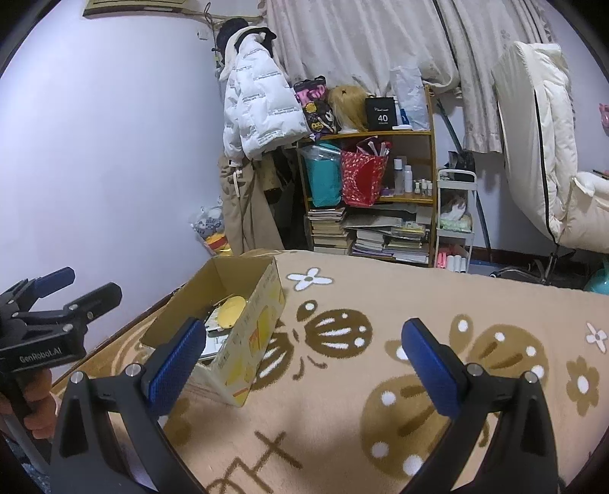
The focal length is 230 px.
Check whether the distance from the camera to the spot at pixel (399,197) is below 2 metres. Yes
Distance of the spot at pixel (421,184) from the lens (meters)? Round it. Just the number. 0.99
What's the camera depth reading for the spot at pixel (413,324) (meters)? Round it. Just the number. 0.09
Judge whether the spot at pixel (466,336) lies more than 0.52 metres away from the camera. No
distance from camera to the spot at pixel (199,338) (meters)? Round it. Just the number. 0.10
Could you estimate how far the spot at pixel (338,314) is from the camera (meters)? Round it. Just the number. 0.41
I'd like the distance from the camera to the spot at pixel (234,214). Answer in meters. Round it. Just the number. 1.22
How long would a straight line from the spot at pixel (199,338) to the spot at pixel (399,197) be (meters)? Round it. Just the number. 1.11
